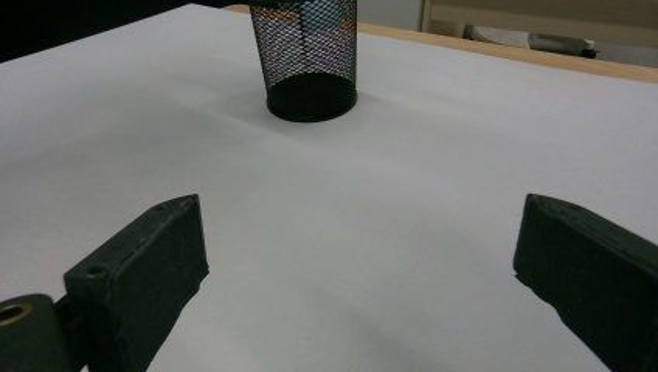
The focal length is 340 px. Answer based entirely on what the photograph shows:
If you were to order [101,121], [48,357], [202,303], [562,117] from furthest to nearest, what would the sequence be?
[101,121] > [562,117] > [202,303] > [48,357]

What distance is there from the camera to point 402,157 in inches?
9.53

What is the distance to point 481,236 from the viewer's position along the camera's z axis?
187 millimetres

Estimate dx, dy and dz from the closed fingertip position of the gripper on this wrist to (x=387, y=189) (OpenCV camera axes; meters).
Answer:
(0.029, -0.004, 0.106)

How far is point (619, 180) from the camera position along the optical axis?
0.21 metres

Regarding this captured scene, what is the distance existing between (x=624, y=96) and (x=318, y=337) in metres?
0.32

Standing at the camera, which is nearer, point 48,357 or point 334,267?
point 48,357

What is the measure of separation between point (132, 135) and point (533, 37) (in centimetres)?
204.0

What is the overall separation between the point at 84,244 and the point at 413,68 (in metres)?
0.32

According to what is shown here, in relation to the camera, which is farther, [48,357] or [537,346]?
[537,346]

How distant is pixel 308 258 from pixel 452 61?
284 mm

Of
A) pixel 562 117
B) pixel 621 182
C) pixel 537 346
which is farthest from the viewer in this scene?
pixel 562 117

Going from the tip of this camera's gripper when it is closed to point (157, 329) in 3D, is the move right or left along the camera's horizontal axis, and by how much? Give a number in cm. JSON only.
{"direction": "left", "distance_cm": 4.4}

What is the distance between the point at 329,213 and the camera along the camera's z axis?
206mm

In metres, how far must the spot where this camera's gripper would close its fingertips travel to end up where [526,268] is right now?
0.05

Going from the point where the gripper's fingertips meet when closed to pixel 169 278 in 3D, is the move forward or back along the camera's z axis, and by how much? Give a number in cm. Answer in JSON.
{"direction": "back", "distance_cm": 3.9}

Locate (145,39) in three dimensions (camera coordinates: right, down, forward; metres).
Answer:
(-0.255, -0.204, 0.467)

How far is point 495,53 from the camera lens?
405mm

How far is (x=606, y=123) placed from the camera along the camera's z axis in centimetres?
25.9

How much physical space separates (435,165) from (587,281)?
167mm

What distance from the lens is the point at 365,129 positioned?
0.891ft

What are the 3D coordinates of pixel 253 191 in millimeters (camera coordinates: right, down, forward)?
(-50, 4, 225)

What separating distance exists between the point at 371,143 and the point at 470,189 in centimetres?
8.0

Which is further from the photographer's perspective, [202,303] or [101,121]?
[101,121]

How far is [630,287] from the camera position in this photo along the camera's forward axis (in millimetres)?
63

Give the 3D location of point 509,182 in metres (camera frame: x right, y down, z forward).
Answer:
(0.117, -0.002, 0.217)

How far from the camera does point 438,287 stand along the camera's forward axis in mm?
166
